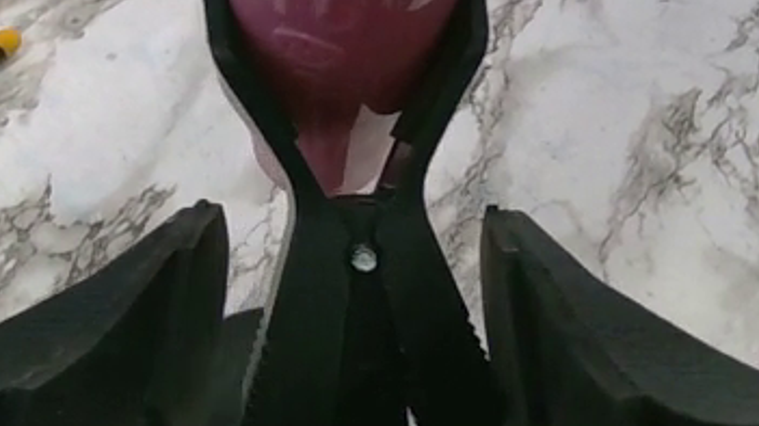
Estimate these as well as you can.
depth of the forked black clip
(in meters) Format: JSON
Answer: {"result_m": 0.14}
